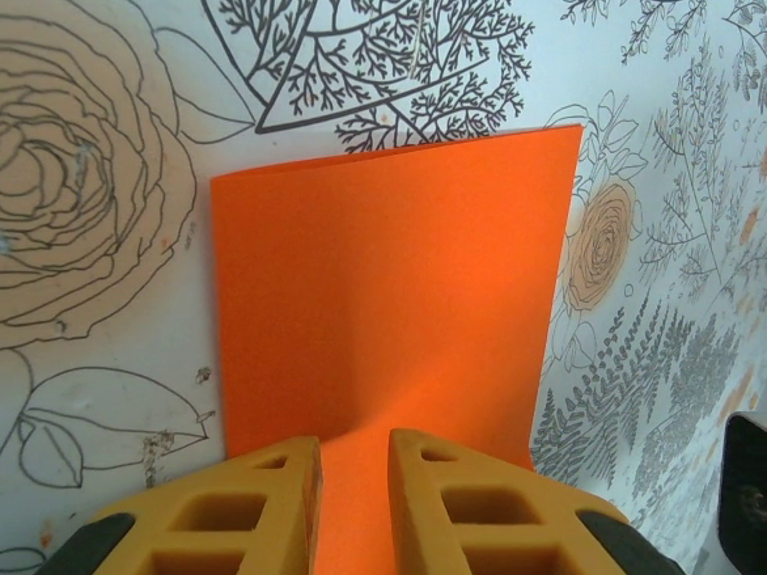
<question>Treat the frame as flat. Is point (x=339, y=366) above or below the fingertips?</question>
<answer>Point (x=339, y=366) appears above the fingertips in the frame.</answer>
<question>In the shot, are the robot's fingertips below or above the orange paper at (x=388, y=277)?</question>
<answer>The robot's fingertips appear below the orange paper at (x=388, y=277) in the shot.</answer>
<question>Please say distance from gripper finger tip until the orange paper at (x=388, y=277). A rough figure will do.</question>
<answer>0.03 metres in a straight line.</answer>
